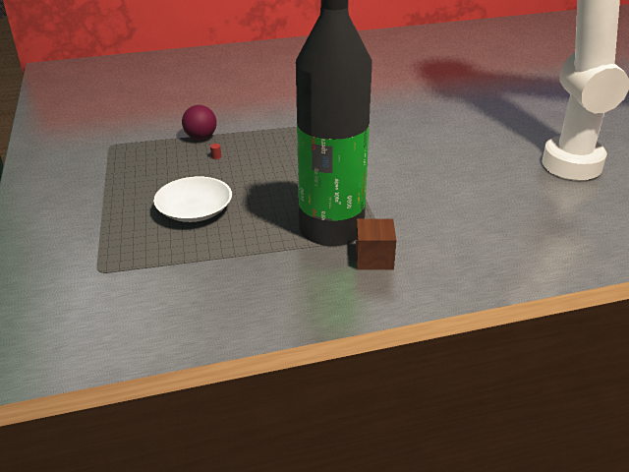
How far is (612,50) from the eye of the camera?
89.9 cm

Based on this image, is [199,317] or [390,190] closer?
[199,317]

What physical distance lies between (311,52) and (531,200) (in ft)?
1.350

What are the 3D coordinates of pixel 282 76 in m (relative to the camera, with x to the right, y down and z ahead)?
(-0.063, -0.317, 1.324)

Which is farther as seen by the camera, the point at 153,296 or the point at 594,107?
the point at 594,107

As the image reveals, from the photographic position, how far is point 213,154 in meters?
1.047

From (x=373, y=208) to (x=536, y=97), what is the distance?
49.3 centimetres

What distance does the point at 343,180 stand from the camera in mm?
810

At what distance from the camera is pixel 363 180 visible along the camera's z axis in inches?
32.82

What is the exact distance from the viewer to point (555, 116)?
117.3cm

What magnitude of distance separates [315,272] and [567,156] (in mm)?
437

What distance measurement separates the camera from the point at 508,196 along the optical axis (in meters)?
0.964

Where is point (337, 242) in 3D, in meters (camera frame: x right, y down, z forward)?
(0.030, 0.008, 0.864)

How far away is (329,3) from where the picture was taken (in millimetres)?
714

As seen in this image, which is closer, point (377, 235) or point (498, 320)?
point (498, 320)

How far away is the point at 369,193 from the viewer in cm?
97.2

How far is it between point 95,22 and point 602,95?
99.6cm
